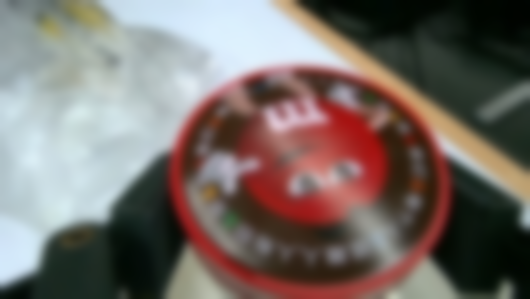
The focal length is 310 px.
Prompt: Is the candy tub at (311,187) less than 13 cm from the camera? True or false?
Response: True.

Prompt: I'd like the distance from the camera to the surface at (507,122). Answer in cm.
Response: Depth: 123.4 cm.

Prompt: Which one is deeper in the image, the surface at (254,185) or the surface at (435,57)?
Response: The farther one is the surface at (435,57).

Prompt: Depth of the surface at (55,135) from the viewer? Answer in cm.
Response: Close to 22.9 cm.

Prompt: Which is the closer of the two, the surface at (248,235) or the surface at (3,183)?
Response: The surface at (248,235), it seems.

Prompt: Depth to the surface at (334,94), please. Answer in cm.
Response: Around 8.3 cm.

